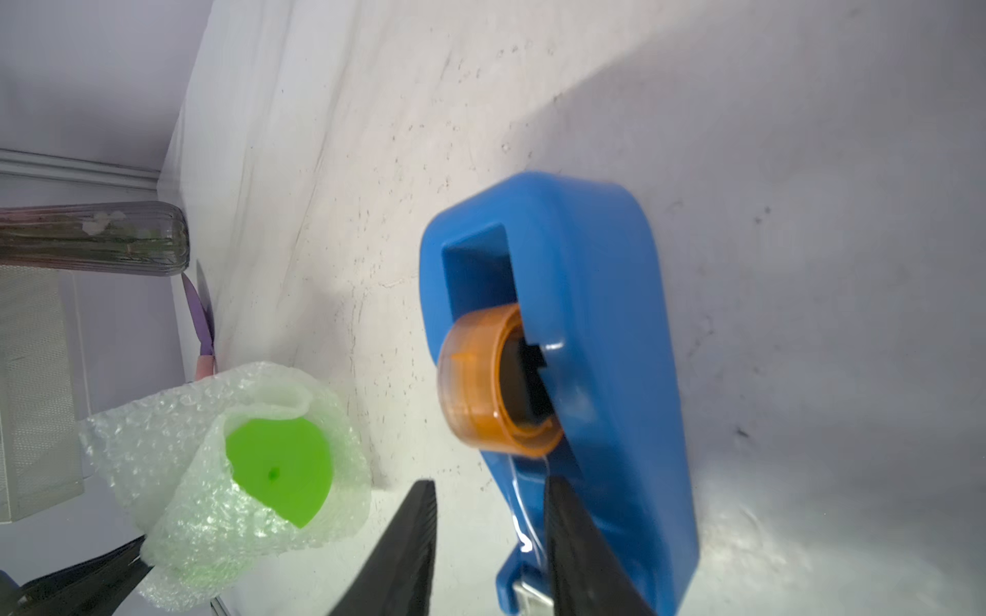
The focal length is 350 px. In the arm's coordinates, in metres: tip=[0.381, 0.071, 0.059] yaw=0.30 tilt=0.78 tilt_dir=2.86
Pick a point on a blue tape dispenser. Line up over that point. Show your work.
Blue tape dispenser: at (602, 298)
Going straight down, the gripper lands at: (505, 486)
Gap right in the picture ~ 0.028 m
Gap up in the picture ~ 0.052 m
Picture right, in the arm's axes = (cos(yaw), sin(yaw)) = (cos(0.30), sin(0.30)) = (0.955, 0.296)
Picture up, in the arm's axes = (-sin(yaw), cos(yaw)) = (-0.296, 0.955)
Move = gap right * picture right + gap up * picture up = 0.028 * (0.955, 0.296) + 0.052 * (-0.296, 0.955) = (0.011, 0.058) m
Goal = tip + move = (0.381, 0.071) + (0.011, 0.058) = (0.392, 0.129) m
Length of the move = sqrt(0.011**2 + 0.058**2) = 0.059 m
Lined up to begin with (within 0.02 m)? 0.059 >= 0.02, so no
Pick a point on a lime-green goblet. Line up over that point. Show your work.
Lime-green goblet: at (277, 468)
Going straight down, the gripper lands at: (505, 486)
Gap right in the picture ~ -0.159 m
Gap up in the picture ~ -0.047 m (measured parallel to the ground, though from here the point appears above the landing spot)
Picture right, in the arm's axes = (cos(yaw), sin(yaw)) = (cos(0.30), sin(0.30)) = (0.955, 0.296)
Picture up, in the arm's axes = (-sin(yaw), cos(yaw)) = (-0.296, 0.955)
Move = gap right * picture right + gap up * picture up = -0.159 * (0.955, 0.296) + (-0.047) * (-0.296, 0.955) = (-0.138, -0.092) m
Goal = tip + move = (0.381, 0.071) + (-0.138, -0.092) = (0.243, -0.021) m
Length of the move = sqrt((-0.138)**2 + (-0.092)**2) = 0.166 m
Lined up to begin with (within 0.02 m)? 0.166 >= 0.02, so no
